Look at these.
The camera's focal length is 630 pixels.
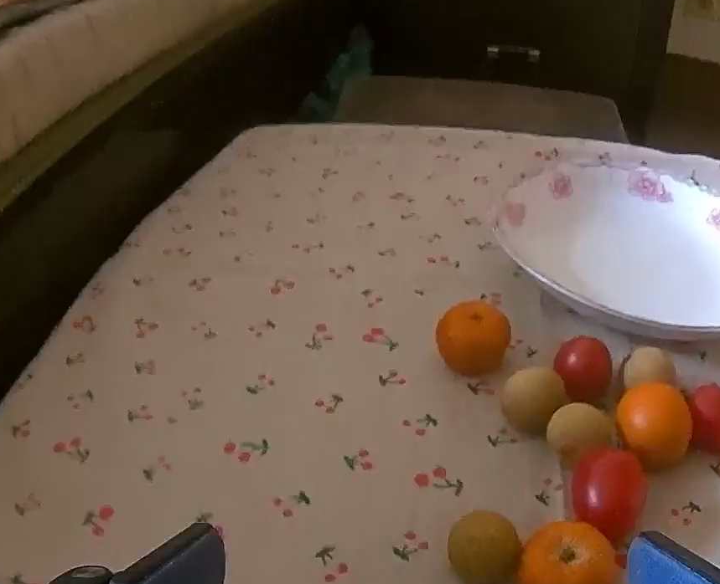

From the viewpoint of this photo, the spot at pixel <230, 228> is 400 mm away.
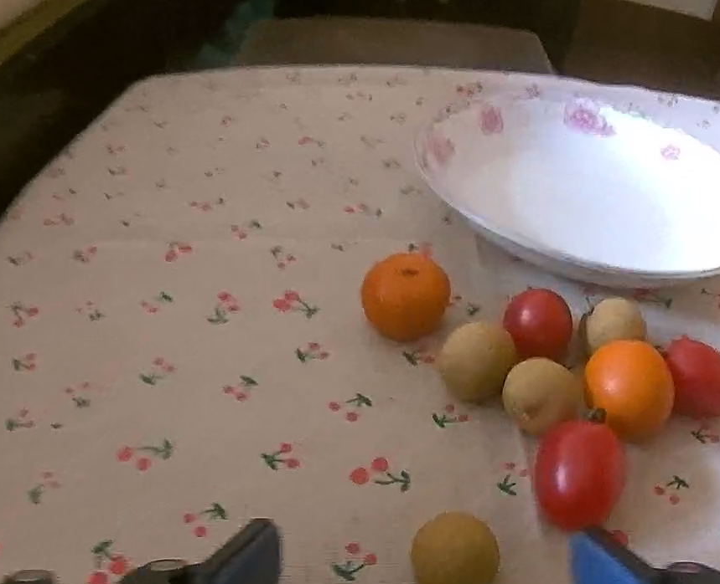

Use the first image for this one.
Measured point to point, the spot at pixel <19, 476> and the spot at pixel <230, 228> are 210 mm apart.
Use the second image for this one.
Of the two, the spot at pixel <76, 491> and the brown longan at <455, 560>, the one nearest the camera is the brown longan at <455, 560>.
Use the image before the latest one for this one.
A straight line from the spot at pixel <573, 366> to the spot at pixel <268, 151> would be 338 mm long.
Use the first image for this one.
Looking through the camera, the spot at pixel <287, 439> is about 258 mm away.
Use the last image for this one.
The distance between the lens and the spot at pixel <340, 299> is 264 mm.
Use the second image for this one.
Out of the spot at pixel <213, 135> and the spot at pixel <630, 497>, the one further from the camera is the spot at pixel <213, 135>.
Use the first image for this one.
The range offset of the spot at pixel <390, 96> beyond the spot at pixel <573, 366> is 357 mm.
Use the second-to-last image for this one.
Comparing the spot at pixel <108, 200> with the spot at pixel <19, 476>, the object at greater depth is the spot at pixel <108, 200>.
